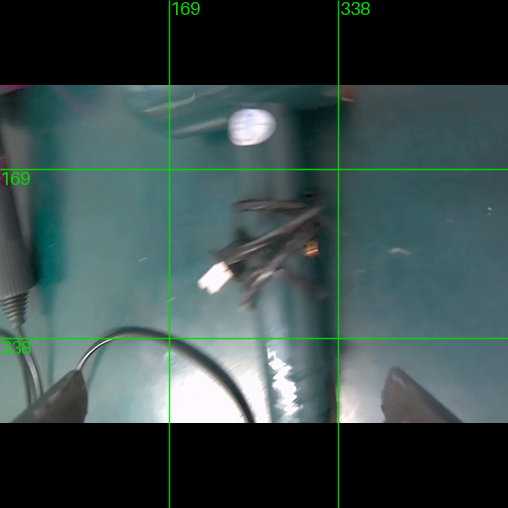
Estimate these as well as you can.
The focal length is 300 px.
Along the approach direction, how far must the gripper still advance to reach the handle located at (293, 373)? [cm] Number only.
4.2
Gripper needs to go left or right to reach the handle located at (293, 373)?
right
